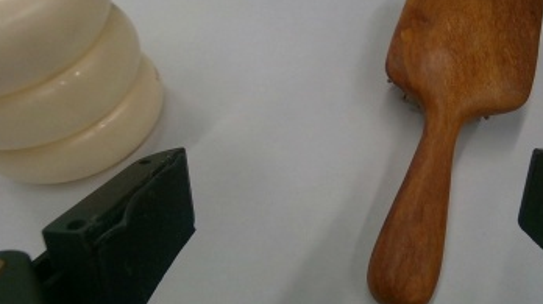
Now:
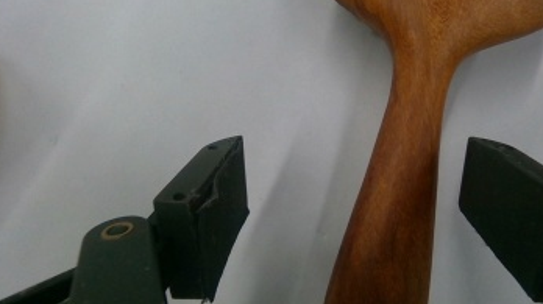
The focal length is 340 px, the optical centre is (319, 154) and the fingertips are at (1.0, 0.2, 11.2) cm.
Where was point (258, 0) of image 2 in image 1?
[338, 82]
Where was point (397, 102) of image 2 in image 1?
[426, 136]
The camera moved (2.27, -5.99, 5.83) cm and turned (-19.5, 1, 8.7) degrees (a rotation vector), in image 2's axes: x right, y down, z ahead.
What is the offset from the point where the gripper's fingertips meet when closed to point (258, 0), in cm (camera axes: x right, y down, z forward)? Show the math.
Same point in image 1: (338, 82)
Lens distortion: small
With the camera's turn undone = (338, 82) rotated by (19.5, -1, -8.7) degrees = (312, -55)
Disparity in y = -55 − 0 = -55 px
Pixels from centre = -55 − 154 = -209 px
Depth = (focal length × move down − pixels from centre × move ahead) / disparity = (340 × (-5.99) − (-209) × 5.83) / (-55) = (-2036.6 − (-1218.47)) / (-55) = -818.13 / (-55) = 14.9 cm
Right of the camera = (x − centre x) × depth / focal length = (258 − 319) × 14.9 / 340 = -2.7 cm
Down from the camera = (y − centre y) × depth / focal length = (0 − 154) × 14.9 / 340 = -6.7 cm
Offset = (right, down, depth) − fingertips = (-2.7, -6.7, 14.9) − (1.0, 0.2, 11.2) = (-3.7, -6.9, 3.7) cm
Would closing now pinch that exact spot? no
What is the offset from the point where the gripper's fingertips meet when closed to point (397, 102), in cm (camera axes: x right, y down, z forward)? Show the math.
Same point in image 1: (426, 136)
Lens distortion: small
With the camera's turn undone = (426, 136) rotated by (19.5, -1, -8.7) degrees = (415, -4)
Disparity in y = -4 − 102 = -106 px
Pixels from centre = -4 − 154 = -158 px
Depth = (focal length × move down − pixels from centre × move ahead) / disparity = (340 × (-5.99) − (-158) × 5.83) / (-106) = (-2036.6 − (-921.14)) / (-106) = -1115.46 / (-106) = 10.5 cm
Right of the camera = (x − centre x) × depth / focal length = (397 − 319) × 10.5 / 340 = 2.4 cm
Down from the camera = (y − centre y) × depth / focal length = (102 − 154) × 10.5 / 340 = -1.6 cm
Offset = (right, down, depth) − fingertips = (2.4, -1.6, 10.5) − (1.0, 0.2, 11.2) = (1.4, -1.8, -0.7) cm
Would closing now pinch that exact spot? no
